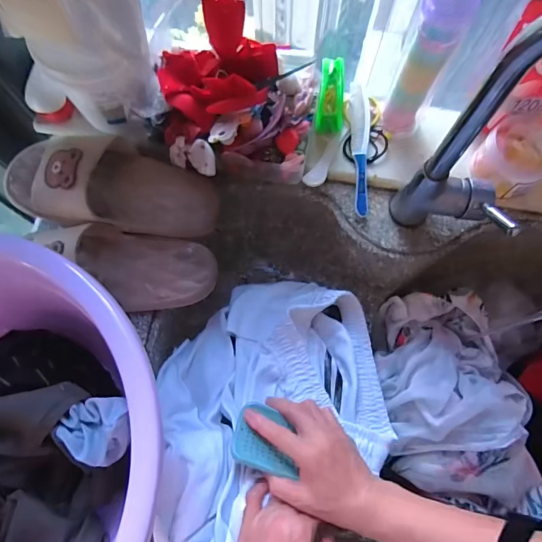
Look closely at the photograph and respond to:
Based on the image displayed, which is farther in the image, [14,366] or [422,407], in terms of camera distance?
[422,407]

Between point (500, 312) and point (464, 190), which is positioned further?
point (500, 312)

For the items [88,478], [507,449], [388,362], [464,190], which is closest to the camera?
[88,478]

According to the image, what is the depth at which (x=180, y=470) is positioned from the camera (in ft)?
1.366

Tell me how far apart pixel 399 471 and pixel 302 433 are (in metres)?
0.221

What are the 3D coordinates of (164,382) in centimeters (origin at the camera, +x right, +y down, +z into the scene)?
(-13.5, 14.1, 50.1)

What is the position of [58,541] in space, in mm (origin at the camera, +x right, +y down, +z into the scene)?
(-191, 243, 351)

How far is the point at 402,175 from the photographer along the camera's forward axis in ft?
1.722

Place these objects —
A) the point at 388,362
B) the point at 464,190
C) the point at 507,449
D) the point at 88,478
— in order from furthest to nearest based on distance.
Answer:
the point at 388,362 → the point at 507,449 → the point at 464,190 → the point at 88,478

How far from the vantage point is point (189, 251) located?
1.673ft

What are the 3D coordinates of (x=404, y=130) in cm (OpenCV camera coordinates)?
(18.2, -19.2, 55.0)

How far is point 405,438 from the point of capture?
0.533m

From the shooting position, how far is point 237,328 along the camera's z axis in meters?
0.541

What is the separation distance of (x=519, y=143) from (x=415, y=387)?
34.9 centimetres

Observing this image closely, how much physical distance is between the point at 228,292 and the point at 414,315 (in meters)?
0.286

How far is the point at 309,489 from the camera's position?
38.6 centimetres

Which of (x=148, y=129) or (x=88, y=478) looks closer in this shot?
(x=88, y=478)

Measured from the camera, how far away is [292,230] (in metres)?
0.624

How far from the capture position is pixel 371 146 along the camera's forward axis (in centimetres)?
54.0

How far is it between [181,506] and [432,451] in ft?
1.103

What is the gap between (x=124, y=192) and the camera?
0.500 metres

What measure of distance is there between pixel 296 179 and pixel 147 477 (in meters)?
0.379

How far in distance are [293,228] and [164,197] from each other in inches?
8.29
